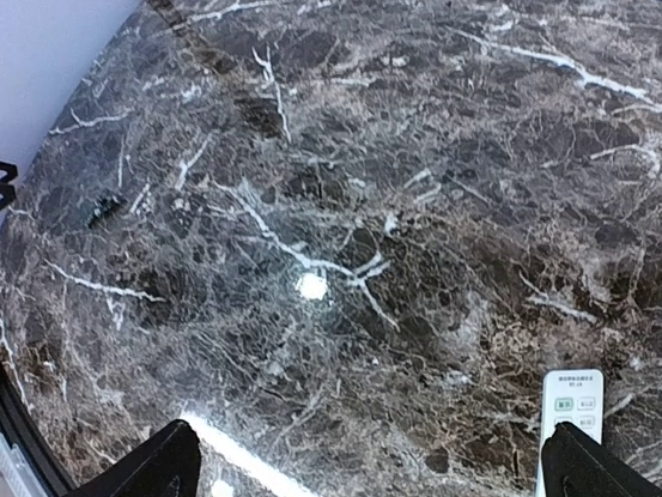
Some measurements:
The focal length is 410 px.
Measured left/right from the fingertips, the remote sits 11 centimeters to the right.
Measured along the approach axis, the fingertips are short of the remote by 9 centimeters.
